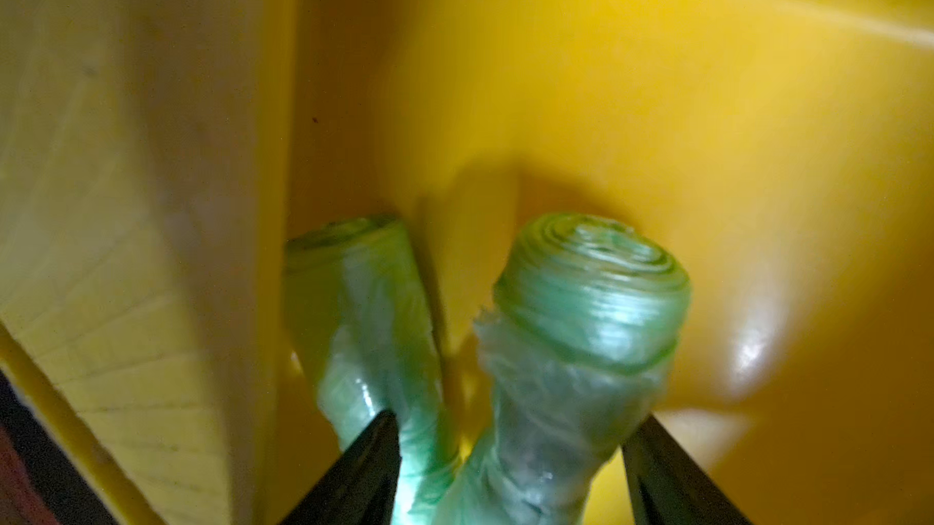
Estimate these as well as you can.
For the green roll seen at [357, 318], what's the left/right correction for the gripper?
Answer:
4.0 centimeters to the left, approximately.
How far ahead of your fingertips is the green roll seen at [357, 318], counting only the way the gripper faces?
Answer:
About 1.1 centimeters, forward only.
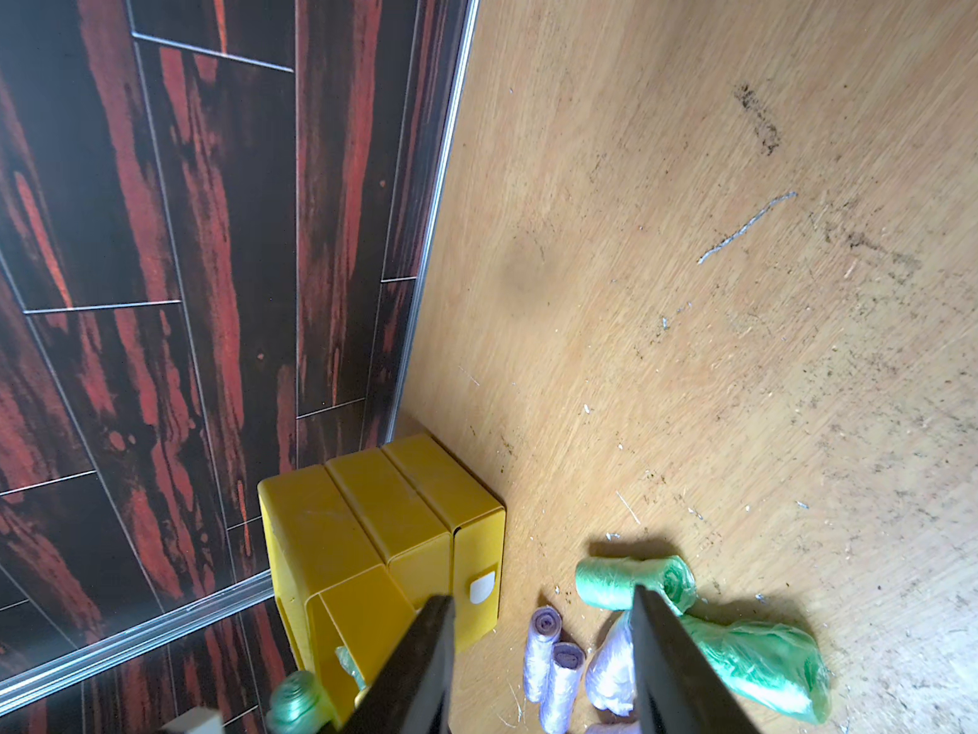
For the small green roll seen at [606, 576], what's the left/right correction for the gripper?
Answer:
6.1 centimeters to the right, approximately.
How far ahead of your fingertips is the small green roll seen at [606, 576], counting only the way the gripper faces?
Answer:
About 18.9 centimeters, forward only.
